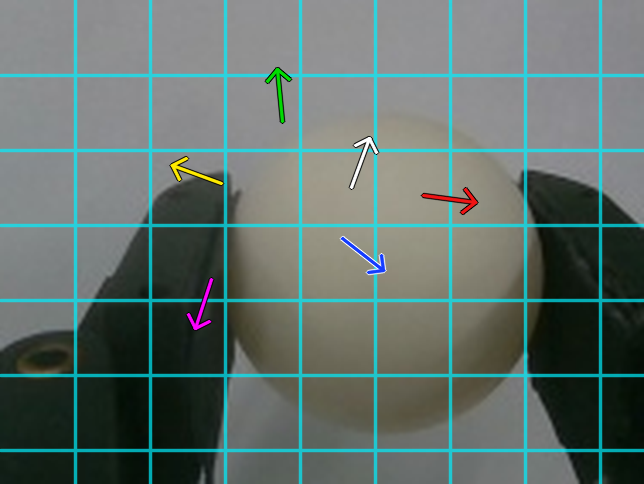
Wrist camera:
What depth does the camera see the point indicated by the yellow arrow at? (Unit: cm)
16.9 cm
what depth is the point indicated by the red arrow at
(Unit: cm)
7.4 cm
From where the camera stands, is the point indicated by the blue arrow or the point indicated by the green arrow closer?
the point indicated by the blue arrow
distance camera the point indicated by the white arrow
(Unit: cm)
7.6 cm
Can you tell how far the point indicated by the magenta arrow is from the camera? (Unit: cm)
7.0 cm
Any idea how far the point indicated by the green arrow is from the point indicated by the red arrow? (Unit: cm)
12.4 cm
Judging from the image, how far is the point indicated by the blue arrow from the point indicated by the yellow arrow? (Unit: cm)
10.8 cm
